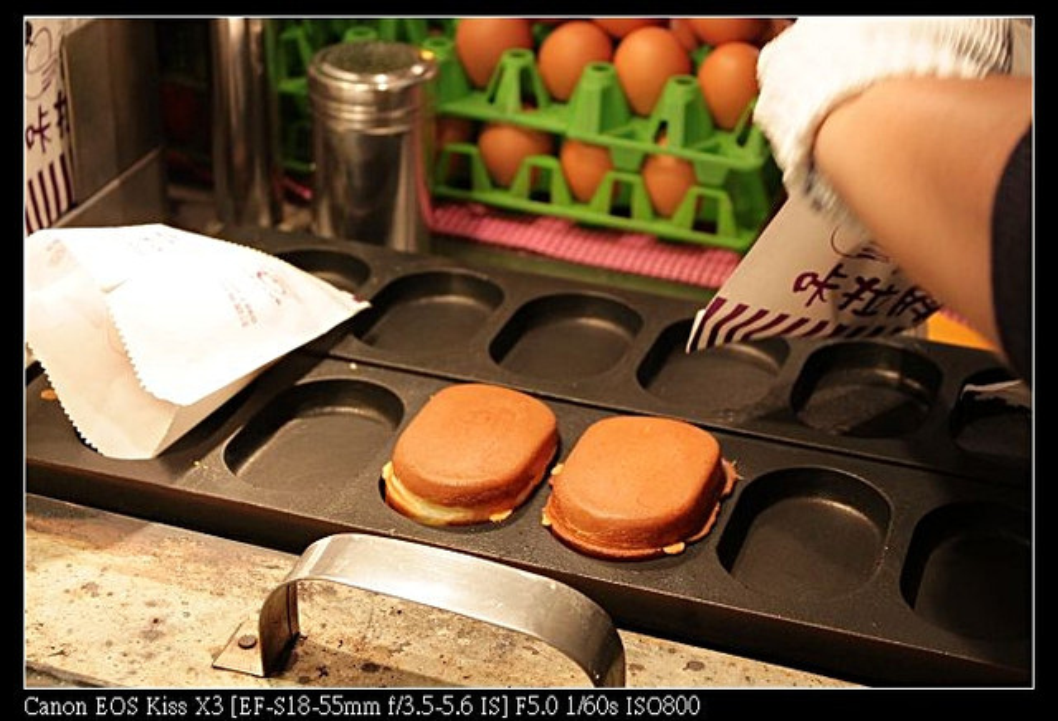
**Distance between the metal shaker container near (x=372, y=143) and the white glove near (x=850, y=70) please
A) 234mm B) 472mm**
B

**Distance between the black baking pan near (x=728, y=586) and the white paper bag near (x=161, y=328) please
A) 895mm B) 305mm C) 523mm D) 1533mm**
B

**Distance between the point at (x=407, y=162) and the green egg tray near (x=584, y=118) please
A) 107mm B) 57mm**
A

